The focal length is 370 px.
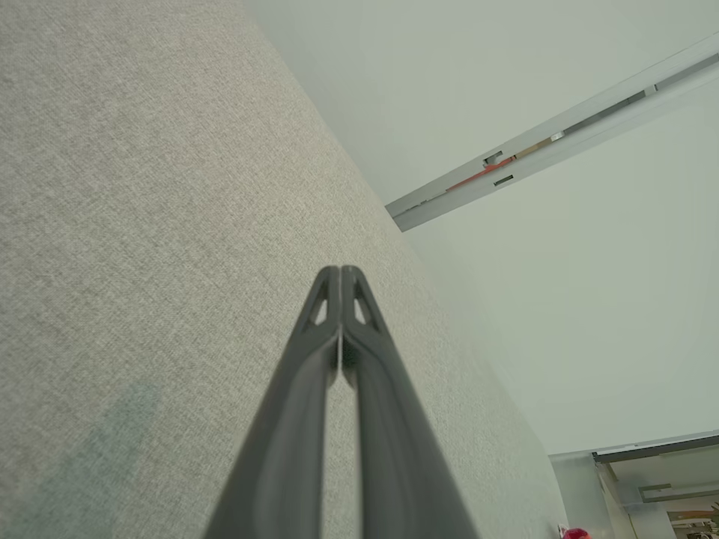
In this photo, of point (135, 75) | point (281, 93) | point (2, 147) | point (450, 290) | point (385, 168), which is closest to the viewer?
point (2, 147)

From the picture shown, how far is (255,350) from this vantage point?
0.193 metres

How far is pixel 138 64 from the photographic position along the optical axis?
19.5 centimetres

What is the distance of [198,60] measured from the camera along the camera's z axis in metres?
0.243

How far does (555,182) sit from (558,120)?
0.114m

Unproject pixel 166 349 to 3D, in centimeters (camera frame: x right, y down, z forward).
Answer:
(-8.4, 3.5, 15.2)

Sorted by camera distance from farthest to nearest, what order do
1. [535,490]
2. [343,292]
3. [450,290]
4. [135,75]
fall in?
[450,290]
[535,490]
[135,75]
[343,292]

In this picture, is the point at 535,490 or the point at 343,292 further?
the point at 535,490

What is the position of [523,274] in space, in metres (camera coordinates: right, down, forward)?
(0.355, 0.009, 0.812)

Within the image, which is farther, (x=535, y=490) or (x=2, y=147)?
(x=535, y=490)

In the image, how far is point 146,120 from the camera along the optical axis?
0.184m

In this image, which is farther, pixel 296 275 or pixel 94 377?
pixel 296 275

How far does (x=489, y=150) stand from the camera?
664mm

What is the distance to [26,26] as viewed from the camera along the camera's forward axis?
0.146 metres

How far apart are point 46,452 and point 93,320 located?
0.047 meters

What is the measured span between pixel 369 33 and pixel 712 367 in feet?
3.495

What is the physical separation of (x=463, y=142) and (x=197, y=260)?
23.56 inches

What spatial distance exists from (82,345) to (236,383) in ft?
0.233

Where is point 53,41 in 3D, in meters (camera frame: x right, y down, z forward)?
(-0.149, -0.111, 0.155)

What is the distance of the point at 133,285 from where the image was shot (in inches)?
5.88

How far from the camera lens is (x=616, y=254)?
2.461 ft

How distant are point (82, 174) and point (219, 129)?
0.342 feet

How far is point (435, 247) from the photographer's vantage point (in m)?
0.807
